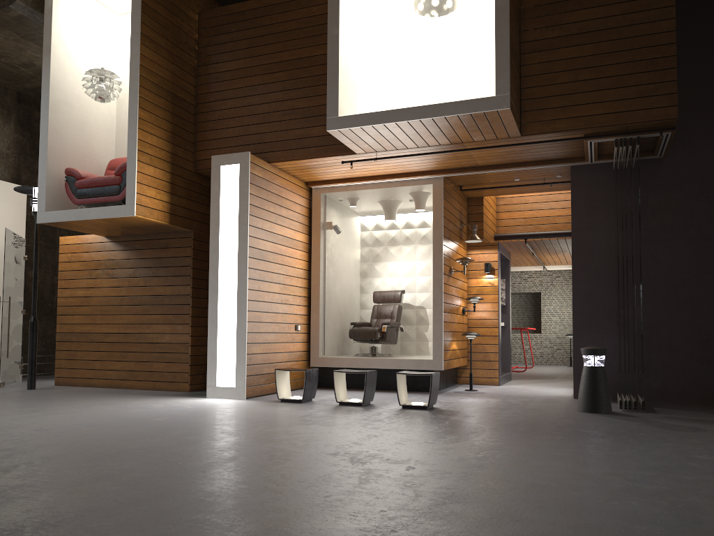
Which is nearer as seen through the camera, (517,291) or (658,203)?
(658,203)

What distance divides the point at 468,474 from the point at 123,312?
6749mm

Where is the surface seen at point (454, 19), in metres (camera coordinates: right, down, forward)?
(1.30, -3.69, 8.18)

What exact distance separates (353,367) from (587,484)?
573cm

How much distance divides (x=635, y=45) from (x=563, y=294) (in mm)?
11080

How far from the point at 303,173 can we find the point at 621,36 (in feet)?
14.0

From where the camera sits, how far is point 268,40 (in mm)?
8304

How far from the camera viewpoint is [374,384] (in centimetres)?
716

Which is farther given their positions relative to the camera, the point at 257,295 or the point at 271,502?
the point at 257,295

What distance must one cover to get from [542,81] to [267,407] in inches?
187

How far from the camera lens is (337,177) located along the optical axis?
892cm

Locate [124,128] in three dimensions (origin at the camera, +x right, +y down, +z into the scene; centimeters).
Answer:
(-345, -252, 916)

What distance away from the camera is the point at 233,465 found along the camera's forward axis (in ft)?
12.4

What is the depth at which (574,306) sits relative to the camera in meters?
8.02

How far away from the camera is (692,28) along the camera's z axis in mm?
7701

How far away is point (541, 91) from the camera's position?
6.95m

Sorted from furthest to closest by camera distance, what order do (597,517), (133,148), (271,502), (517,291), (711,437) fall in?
(517,291) > (133,148) > (711,437) > (271,502) > (597,517)

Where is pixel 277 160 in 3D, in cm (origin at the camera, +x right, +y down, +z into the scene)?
(-104, -182, 815)

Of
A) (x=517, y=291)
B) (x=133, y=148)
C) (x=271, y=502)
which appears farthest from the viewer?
(x=517, y=291)

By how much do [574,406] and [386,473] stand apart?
4.19 metres

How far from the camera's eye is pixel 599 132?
6872mm

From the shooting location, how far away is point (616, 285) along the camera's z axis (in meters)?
7.26

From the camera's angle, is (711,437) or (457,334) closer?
(711,437)
